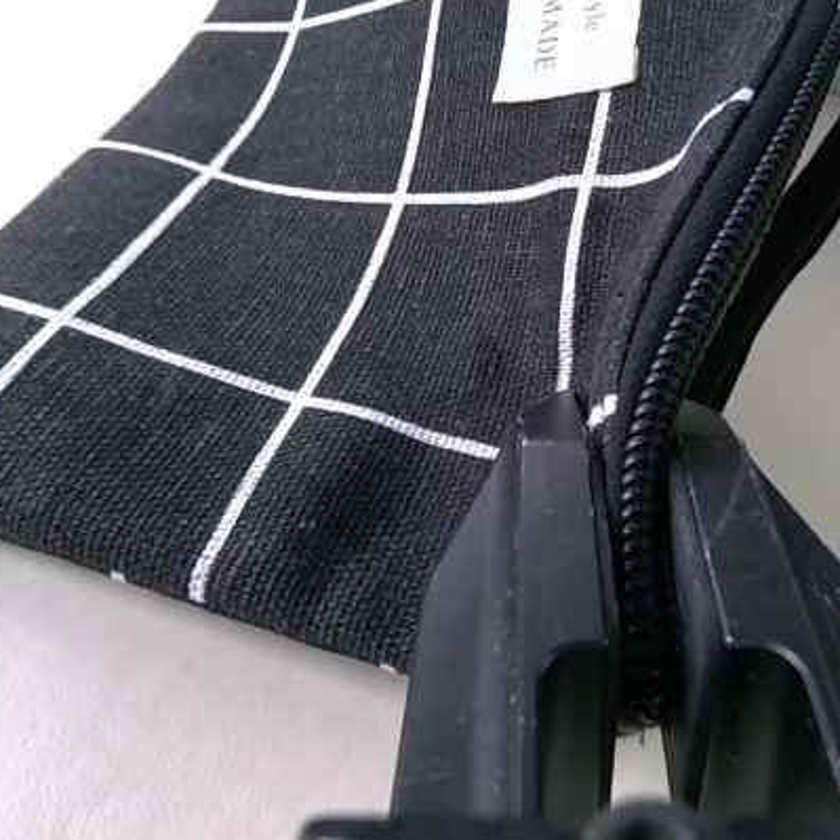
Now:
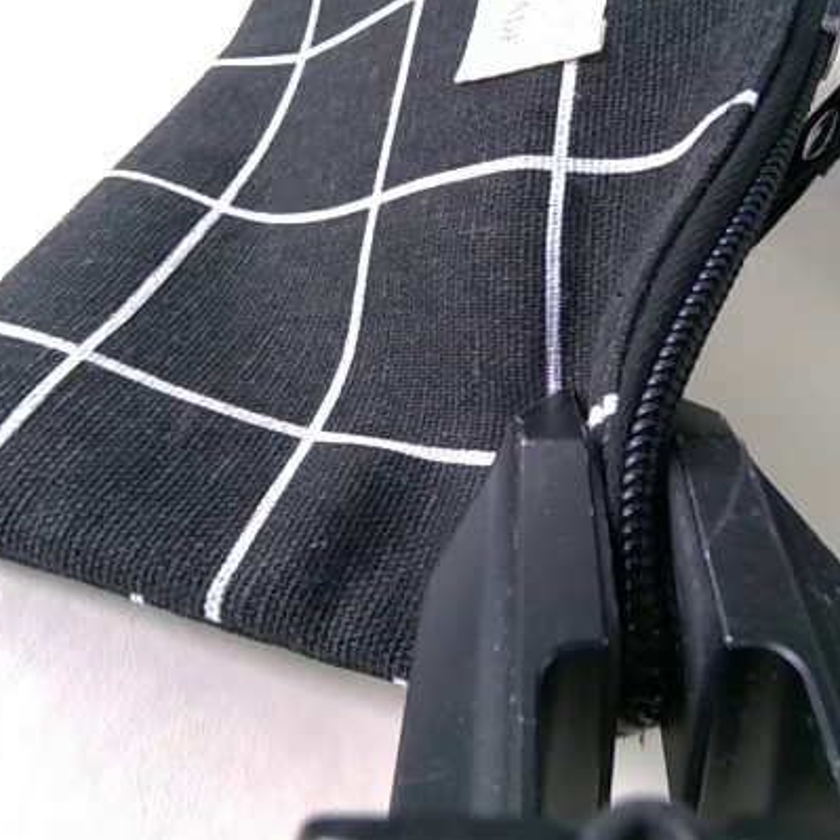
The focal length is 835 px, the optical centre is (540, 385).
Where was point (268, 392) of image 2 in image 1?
[257, 354]
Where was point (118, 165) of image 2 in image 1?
[106, 136]
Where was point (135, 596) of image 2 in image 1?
[116, 575]
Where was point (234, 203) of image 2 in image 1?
[224, 169]
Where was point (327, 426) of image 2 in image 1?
[317, 391]
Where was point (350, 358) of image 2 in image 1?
[346, 330]
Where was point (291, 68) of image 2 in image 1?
[283, 37]
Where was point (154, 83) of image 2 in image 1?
[147, 50]
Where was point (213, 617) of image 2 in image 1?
[197, 598]
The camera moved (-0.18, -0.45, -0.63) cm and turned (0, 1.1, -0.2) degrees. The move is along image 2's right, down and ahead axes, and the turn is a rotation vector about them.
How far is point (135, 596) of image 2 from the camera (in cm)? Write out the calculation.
Same point in image 1: (116, 575)
Lens distortion: small
Without the rotation = (116, 575) rotated by (0, -1.1, 0.2) degrees = (95, 575)
Shift in x = 95 − 135 = -40 px
Pixels from centre = 95 − 540 = -445 px
Depth = (focal length × move right − pixels from centre × move ahead) / shift = (835 × (-0.18) − (-445) × (-0.63)) / (-40) = (-150.3 − 280.35) / (-40) = -430.65 / (-40) = 10.8 cm
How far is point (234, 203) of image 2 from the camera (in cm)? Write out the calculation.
Same point in image 1: (224, 169)
Lens distortion: small
Without the rotation = (224, 169) rotated by (0, -1.1, 0.2) degrees = (206, 166)
Shift in y = 166 − 203 = -37 px
Pixels from centre = 166 − 385 = -219 px
Depth = (focal length × move down − pixels from centre × move ahead) / shift = (835 × (-0.45) − (-219) × (-0.63)) / (-37) = (-375.75 − 137.97) / (-37) = -513.72 / (-37) = 13.9 cm
